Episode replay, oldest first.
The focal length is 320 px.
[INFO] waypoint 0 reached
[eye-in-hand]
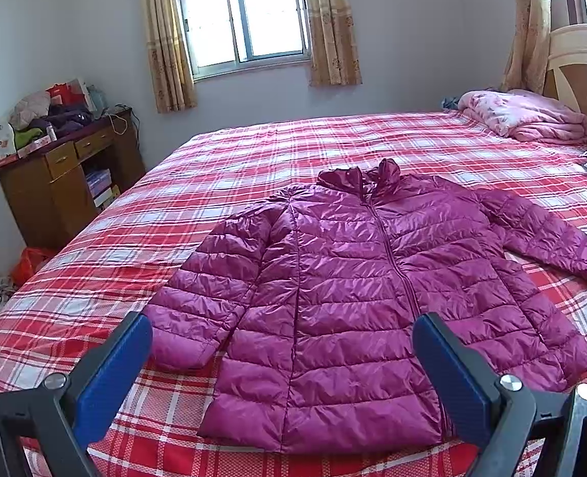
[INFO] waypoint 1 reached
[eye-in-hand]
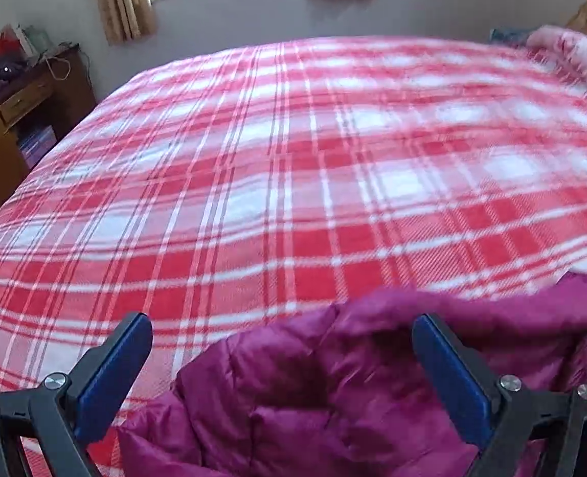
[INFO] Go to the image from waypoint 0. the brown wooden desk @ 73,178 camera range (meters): 1.6
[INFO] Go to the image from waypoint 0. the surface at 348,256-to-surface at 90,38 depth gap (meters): 1.4
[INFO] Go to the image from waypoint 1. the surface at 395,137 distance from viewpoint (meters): 0.4
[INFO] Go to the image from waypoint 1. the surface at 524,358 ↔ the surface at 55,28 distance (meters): 2.5
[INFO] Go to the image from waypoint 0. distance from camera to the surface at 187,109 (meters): 2.3
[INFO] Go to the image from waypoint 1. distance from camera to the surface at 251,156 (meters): 0.4
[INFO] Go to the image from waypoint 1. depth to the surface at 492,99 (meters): 0.4
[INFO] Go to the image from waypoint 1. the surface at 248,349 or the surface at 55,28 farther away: surface at 55,28
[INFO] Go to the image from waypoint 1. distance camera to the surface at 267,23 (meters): 1.5
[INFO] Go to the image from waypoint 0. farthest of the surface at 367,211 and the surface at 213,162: surface at 213,162
